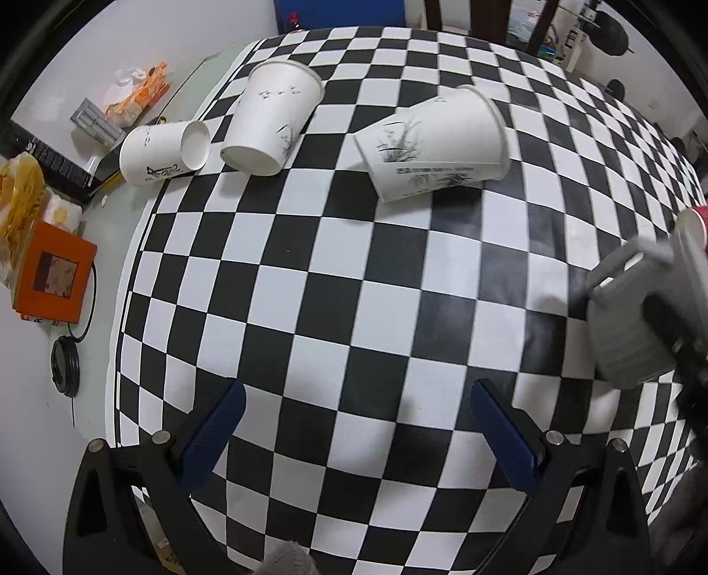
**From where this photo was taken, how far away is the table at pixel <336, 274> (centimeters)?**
18.8 centimeters.

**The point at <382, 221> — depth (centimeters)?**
19.1 centimeters.

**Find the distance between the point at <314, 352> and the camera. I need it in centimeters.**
18.0 centimeters.

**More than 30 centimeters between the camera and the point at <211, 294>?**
No.

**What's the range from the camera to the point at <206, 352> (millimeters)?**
190 millimeters.

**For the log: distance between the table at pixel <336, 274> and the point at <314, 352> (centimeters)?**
5.5 centimeters.

